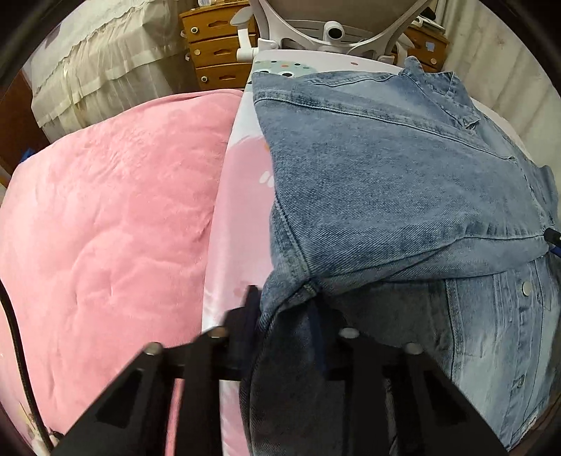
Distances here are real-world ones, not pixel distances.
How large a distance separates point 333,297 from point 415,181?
0.389 feet

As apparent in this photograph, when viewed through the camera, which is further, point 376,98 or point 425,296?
point 376,98

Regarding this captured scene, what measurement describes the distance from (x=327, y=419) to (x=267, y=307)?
82mm

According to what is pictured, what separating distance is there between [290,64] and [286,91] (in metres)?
0.140

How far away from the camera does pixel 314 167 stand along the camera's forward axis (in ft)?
0.464

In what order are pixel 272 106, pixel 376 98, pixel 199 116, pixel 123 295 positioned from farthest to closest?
pixel 199 116 > pixel 123 295 > pixel 376 98 > pixel 272 106

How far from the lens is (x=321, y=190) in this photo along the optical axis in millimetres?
134

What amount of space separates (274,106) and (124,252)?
302mm

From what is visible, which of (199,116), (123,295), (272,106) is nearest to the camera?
(272,106)

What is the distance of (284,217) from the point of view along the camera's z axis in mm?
123

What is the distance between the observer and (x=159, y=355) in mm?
61

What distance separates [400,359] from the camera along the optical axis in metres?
0.061

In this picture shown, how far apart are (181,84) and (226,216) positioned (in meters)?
1.140

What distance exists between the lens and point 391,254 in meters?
0.110

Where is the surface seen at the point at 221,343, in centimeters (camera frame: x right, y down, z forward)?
(-2.2, 4.0, 7.3)

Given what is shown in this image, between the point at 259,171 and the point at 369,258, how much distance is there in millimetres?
105

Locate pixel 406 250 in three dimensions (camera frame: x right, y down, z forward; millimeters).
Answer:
(75, 7, 111)

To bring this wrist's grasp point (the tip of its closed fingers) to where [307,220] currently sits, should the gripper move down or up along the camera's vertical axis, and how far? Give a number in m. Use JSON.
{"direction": "up", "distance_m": 0.045}

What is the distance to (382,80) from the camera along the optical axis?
0.219m

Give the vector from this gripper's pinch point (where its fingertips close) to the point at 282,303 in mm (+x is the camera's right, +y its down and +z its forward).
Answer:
(2, -4, -31)

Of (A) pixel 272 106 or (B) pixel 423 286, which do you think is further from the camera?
(A) pixel 272 106

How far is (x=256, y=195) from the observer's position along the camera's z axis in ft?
0.512

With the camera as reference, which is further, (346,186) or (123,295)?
(123,295)

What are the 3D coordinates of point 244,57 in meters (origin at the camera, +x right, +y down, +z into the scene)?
(-0.104, -0.547, 0.478)

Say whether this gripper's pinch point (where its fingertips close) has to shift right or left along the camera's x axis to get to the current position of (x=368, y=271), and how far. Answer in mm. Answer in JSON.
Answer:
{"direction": "right", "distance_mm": 49}

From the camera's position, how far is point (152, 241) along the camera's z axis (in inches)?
11.36

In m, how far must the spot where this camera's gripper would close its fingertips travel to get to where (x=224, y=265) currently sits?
0.040
